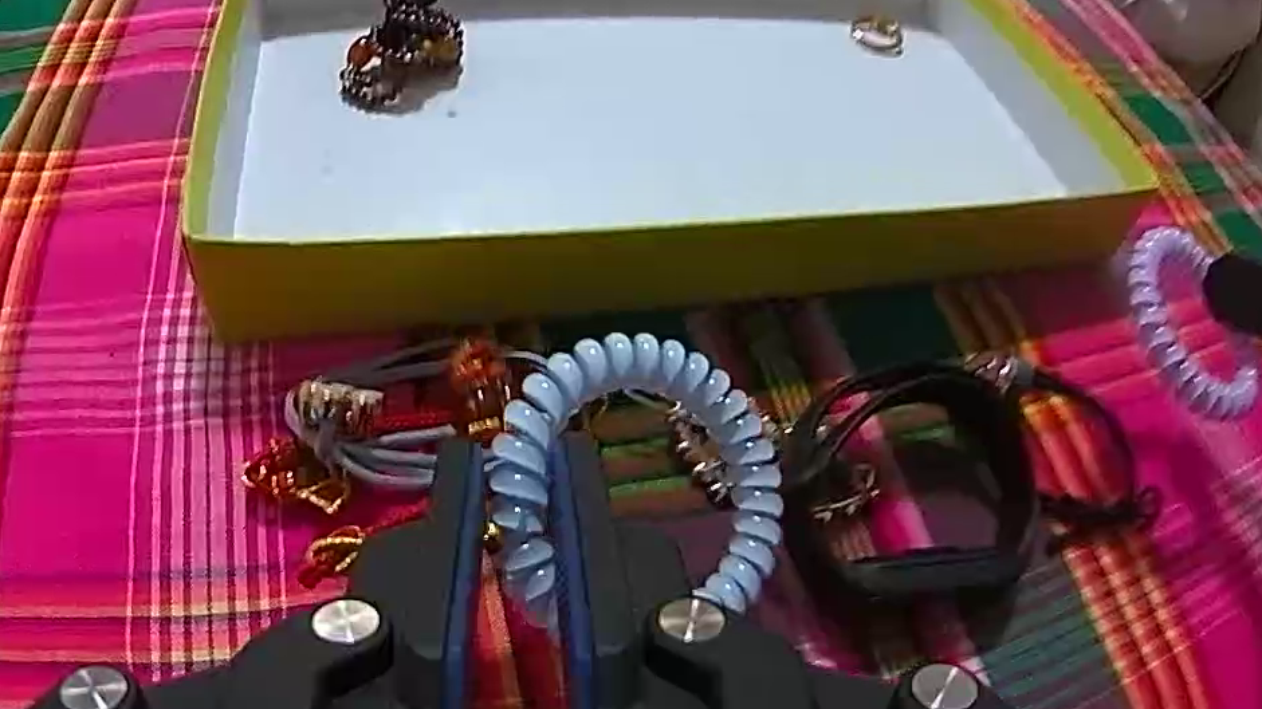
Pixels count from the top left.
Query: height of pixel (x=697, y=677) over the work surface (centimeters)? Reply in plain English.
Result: It's 7.7 centimeters up.
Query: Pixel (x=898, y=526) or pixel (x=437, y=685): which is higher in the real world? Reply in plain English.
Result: It's pixel (x=437, y=685).
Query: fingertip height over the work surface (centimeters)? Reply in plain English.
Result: I'd estimate 3.6 centimeters.
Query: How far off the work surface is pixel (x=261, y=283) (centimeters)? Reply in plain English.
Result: Its height is 2.2 centimeters.
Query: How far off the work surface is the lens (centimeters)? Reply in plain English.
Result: It's 15.6 centimeters up.
